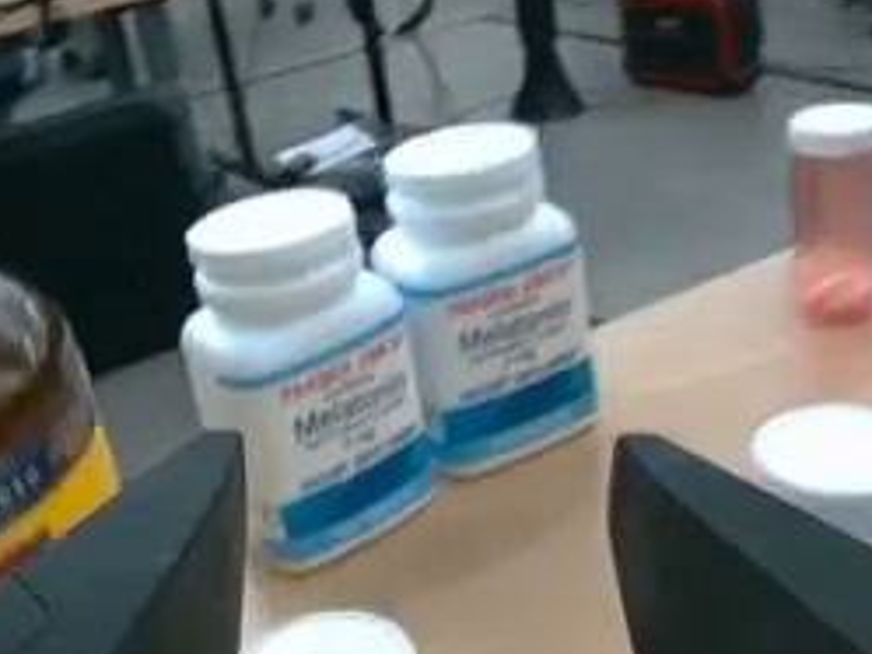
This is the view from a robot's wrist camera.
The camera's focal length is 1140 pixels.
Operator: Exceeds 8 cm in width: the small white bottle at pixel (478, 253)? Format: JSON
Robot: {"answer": false}
